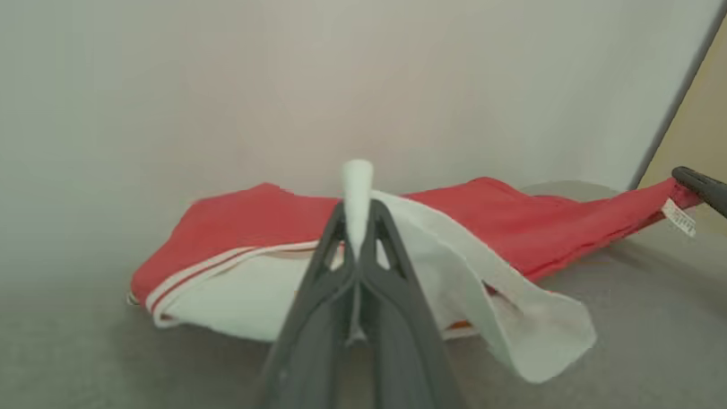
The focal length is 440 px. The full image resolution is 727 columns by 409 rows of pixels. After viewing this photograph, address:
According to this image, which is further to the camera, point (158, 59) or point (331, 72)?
point (331, 72)

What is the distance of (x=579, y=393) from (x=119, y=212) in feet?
1.113

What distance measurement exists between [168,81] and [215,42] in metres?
0.049

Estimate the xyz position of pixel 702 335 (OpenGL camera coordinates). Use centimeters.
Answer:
(22.5, -8.7, -29.9)

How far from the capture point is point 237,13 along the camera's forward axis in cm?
34.7

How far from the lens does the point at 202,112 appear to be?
363mm

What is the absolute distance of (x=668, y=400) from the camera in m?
0.220

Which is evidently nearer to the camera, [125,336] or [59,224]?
[125,336]

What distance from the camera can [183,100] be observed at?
0.347m

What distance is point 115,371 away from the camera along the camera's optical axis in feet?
0.524

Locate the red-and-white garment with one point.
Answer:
(495,223)

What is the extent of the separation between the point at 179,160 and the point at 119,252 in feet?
0.303

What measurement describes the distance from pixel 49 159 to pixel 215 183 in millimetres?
135

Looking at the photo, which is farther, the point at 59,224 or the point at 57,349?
the point at 59,224

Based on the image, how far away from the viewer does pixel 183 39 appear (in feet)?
1.070

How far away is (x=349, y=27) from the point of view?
42.7cm

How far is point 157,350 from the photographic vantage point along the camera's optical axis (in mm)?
175

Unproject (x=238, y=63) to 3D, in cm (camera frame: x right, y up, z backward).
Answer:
(-10.9, 12.1, -36.5)

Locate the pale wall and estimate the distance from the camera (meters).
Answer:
(46,39), 0.266 meters
